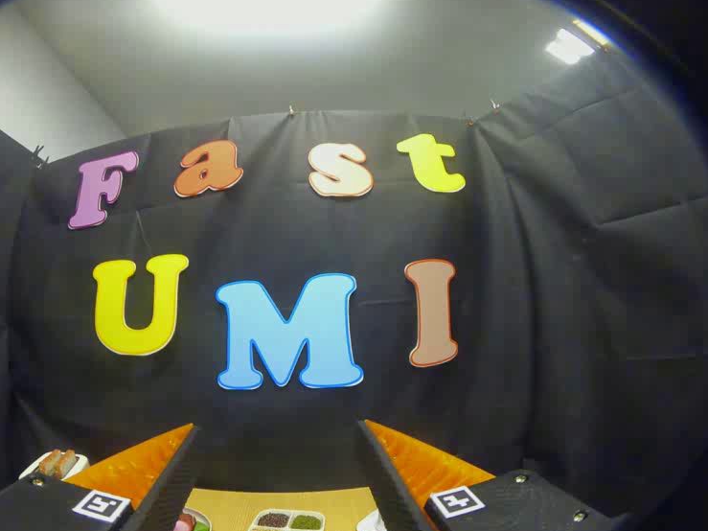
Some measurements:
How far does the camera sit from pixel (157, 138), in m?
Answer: 0.515
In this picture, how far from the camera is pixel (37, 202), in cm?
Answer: 41.4
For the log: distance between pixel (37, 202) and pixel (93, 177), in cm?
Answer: 17.4
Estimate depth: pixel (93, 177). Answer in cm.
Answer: 47.5
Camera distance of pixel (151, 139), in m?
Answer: 0.510
